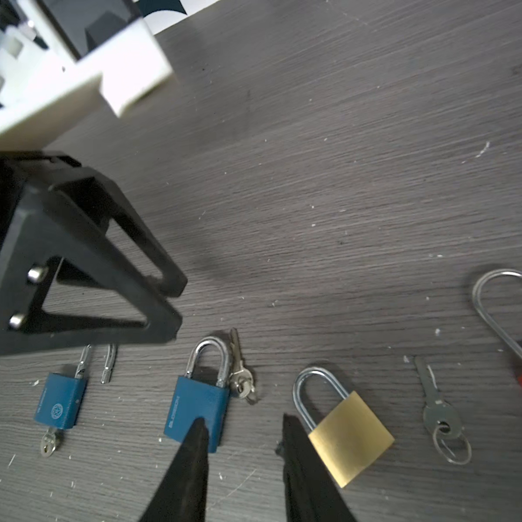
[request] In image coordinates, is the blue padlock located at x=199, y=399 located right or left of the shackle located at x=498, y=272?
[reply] Left.
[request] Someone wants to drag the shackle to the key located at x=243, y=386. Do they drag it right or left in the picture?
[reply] Left.
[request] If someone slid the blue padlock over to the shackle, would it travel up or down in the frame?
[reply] Up.
